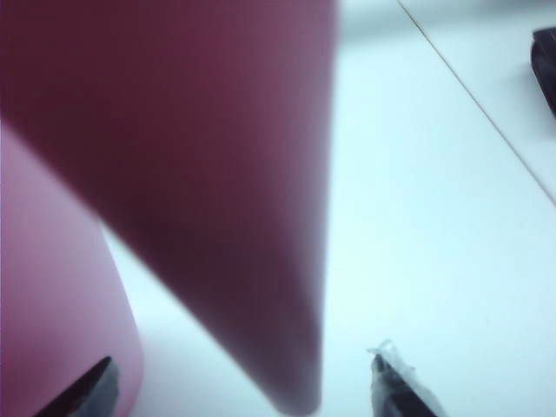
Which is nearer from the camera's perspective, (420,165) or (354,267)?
(354,267)

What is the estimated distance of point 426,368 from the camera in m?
0.151

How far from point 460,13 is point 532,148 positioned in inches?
7.68

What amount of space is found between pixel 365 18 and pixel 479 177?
10.02 inches

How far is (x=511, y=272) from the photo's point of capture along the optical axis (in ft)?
0.568

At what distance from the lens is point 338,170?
0.245m

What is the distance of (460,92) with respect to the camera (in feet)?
0.904

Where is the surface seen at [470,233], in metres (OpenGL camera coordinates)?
(0.091, -0.013, -0.192)

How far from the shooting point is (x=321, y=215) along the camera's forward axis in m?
0.220

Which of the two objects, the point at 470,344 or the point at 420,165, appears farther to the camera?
the point at 420,165

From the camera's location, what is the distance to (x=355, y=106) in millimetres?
293

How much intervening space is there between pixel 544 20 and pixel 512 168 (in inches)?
7.34

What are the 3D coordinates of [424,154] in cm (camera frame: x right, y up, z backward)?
(8.5, 3.2, -23.9)

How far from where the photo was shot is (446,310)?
16.6 centimetres

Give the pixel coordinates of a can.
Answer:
(51, 287)

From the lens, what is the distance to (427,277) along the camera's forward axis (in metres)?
0.179

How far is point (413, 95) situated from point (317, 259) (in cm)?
15.7

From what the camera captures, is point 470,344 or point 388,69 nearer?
point 470,344
